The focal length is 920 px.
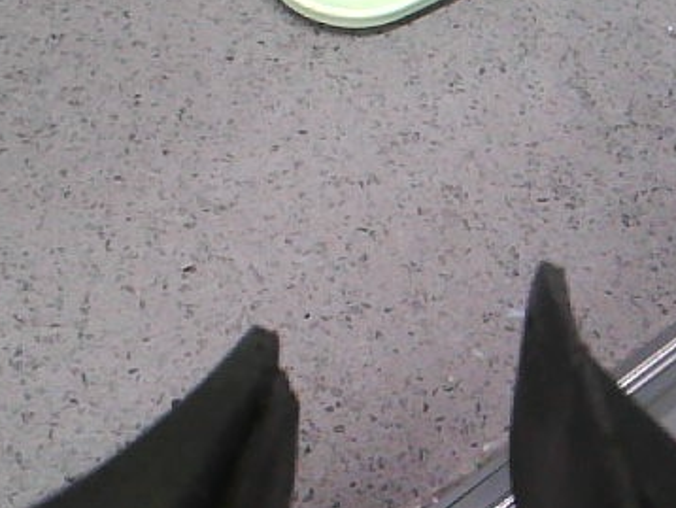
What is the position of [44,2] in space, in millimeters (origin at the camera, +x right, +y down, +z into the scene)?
(-104, -90, 339)

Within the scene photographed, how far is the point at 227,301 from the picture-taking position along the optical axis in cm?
28.9

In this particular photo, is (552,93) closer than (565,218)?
No

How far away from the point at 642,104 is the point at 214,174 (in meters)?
0.156

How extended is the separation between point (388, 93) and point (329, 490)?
0.454 feet

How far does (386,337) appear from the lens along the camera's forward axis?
11.24 inches

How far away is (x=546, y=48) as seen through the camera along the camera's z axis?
1.109 feet

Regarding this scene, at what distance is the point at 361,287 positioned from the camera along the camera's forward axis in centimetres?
29.3

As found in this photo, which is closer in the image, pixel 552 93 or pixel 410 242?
pixel 410 242

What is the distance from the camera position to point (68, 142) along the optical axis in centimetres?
31.3

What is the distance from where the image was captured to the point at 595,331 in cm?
28.8

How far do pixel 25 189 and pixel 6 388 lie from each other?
65mm

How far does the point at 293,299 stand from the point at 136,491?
0.207 meters

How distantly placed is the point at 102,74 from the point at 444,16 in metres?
0.125

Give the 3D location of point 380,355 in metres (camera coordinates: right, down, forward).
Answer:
(0.013, 0.031, 0.283)

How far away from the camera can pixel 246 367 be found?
11.0cm

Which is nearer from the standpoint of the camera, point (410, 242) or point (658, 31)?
point (410, 242)

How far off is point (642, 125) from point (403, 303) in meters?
0.113

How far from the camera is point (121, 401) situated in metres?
0.275

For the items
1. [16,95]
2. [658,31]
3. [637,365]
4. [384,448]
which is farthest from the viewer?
[658,31]

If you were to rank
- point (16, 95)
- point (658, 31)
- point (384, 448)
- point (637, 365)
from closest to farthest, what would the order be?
point (384, 448) < point (637, 365) < point (16, 95) < point (658, 31)

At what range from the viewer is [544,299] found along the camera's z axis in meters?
0.126

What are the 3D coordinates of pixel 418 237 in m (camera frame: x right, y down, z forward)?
(0.026, -0.005, 0.301)
